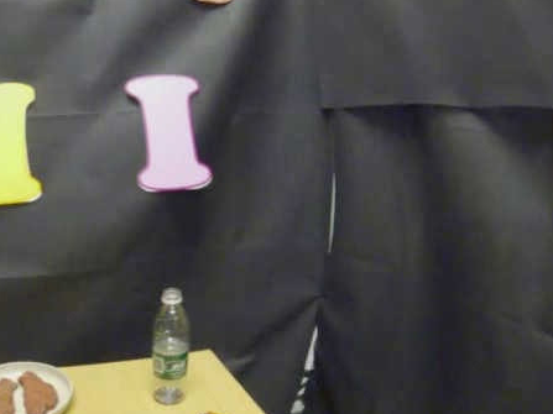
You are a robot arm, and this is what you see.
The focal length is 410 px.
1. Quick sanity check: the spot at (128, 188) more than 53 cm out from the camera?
Yes
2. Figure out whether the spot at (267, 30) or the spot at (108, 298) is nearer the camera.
spot at (108, 298)
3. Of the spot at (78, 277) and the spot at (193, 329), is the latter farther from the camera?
Yes
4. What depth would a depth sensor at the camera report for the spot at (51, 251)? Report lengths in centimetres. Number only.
71.0
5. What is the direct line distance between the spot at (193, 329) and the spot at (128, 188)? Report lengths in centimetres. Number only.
41.1
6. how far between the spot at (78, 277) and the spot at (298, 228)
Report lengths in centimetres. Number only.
57.9
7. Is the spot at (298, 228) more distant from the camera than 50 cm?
Yes
